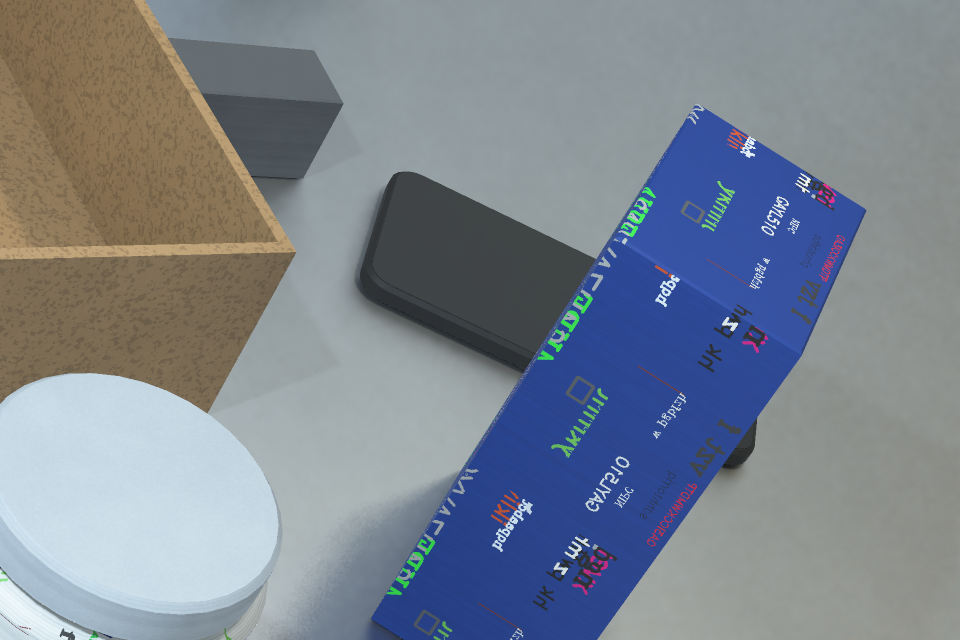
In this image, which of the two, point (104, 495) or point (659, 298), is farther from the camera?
point (659, 298)

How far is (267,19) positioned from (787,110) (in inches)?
10.11

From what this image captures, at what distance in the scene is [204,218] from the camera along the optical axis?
0.89 meters

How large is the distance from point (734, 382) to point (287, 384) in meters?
0.20

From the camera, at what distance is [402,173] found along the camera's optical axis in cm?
103.8

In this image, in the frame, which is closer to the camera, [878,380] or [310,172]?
[310,172]

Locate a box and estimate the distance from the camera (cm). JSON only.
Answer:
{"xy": [631, 396], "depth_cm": 79.6}

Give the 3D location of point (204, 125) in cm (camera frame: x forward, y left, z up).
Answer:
(88.9, 8.8, 6.2)

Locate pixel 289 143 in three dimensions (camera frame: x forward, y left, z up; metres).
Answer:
(1.003, 0.069, 0.064)

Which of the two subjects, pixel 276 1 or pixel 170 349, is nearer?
pixel 170 349

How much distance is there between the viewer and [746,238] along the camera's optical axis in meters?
0.80

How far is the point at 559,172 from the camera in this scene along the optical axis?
110.3 cm

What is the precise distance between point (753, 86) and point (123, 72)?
0.38 m

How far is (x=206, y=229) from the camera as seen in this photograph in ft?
2.92

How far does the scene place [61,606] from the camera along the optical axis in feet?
2.17

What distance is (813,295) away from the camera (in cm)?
79.5

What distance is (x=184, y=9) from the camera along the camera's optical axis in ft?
3.50

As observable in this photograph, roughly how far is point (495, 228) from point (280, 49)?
0.349 ft
